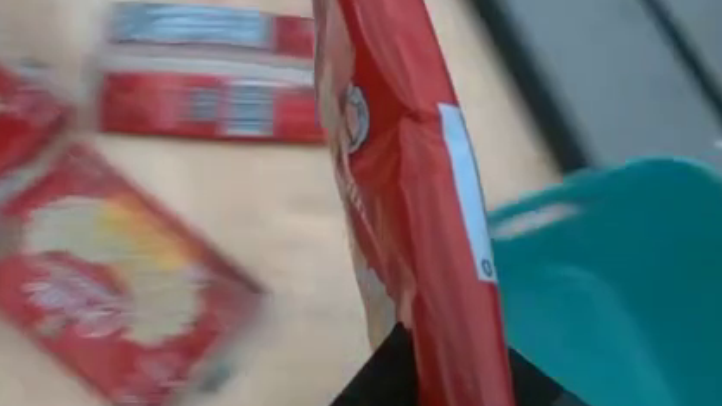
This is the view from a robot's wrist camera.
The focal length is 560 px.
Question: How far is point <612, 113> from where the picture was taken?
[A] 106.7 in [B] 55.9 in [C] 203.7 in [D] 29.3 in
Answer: [B]

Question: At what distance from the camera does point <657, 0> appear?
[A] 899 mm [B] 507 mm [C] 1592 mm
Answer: [C]

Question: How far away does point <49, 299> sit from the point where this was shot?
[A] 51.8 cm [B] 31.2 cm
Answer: [B]

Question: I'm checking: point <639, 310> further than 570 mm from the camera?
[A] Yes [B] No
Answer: [B]

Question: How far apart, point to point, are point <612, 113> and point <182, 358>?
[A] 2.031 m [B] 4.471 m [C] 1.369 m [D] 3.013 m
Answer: [C]

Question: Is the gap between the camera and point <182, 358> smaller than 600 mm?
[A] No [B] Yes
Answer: [B]

